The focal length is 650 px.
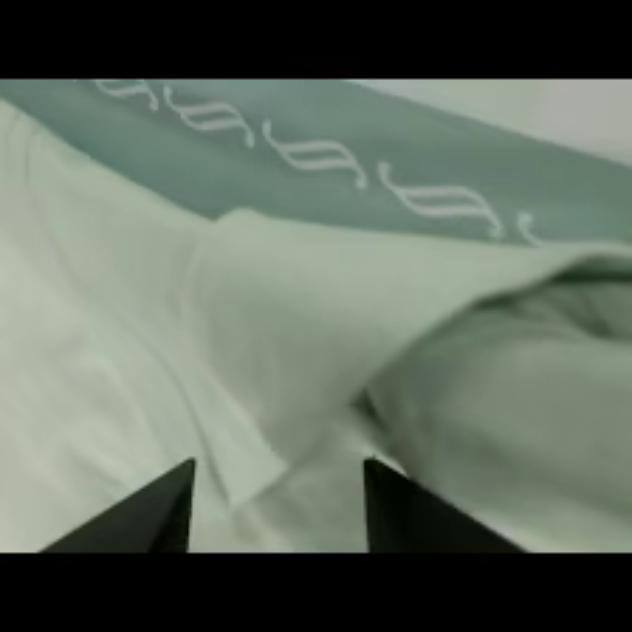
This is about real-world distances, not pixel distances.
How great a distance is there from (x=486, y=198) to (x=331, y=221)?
0.151 feet

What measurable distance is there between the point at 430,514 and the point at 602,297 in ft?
0.214

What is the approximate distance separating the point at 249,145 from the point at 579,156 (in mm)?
91

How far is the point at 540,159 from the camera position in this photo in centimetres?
14.3

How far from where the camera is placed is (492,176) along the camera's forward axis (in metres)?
0.151

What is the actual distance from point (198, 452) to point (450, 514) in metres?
0.125

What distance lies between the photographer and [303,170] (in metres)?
0.183

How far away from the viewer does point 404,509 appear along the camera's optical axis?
0.520 ft

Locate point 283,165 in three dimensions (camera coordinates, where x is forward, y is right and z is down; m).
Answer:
(0.186, 0.003, -0.054)

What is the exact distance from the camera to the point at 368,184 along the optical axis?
0.564ft

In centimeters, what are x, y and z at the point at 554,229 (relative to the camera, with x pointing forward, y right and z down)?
(14.9, 6.4, -2.8)

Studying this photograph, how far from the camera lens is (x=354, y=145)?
0.170m

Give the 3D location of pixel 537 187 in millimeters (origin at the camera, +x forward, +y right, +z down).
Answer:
(146, 59, -37)

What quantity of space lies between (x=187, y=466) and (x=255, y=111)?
10.4cm

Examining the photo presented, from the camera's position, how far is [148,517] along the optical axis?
149 millimetres

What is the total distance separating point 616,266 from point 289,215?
0.090 meters

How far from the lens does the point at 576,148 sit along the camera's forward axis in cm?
13.8

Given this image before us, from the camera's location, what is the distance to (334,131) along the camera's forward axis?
0.171m
